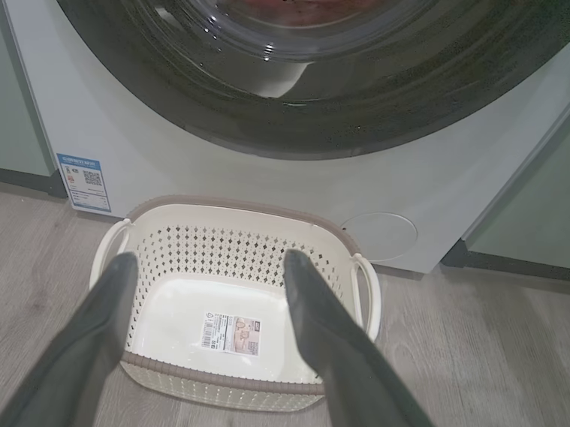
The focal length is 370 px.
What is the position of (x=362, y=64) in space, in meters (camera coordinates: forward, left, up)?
(0.401, -0.076, 0.150)

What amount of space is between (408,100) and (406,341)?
1.238 feet

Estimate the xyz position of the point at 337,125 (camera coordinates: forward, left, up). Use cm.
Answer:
(42.3, -5.5, 9.5)

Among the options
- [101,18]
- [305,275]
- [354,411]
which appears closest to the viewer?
[354,411]

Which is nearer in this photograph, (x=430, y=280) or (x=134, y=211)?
(x=134, y=211)

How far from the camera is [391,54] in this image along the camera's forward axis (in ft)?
1.28

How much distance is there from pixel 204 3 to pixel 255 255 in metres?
0.34

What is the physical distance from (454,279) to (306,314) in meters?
0.71

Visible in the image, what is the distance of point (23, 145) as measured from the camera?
1.763ft

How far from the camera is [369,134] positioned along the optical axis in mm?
423

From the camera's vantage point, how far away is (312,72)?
40.8cm

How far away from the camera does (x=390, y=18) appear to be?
41.2 centimetres

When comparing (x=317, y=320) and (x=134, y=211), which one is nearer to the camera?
(x=317, y=320)

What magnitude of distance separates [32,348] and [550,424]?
0.75 meters

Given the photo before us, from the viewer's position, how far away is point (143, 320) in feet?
1.69

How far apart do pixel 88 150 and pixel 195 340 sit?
0.33m

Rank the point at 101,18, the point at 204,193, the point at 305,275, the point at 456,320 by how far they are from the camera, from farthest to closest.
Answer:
1. the point at 456,320
2. the point at 204,193
3. the point at 101,18
4. the point at 305,275

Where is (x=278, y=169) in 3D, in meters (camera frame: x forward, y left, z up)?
(0.523, 0.009, 0.060)

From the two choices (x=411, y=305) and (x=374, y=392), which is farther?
(x=411, y=305)

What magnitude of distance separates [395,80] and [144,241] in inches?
14.38

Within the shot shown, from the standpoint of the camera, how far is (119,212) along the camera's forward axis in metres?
0.61

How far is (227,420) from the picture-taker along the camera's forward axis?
451 mm

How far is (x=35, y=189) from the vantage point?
657 millimetres
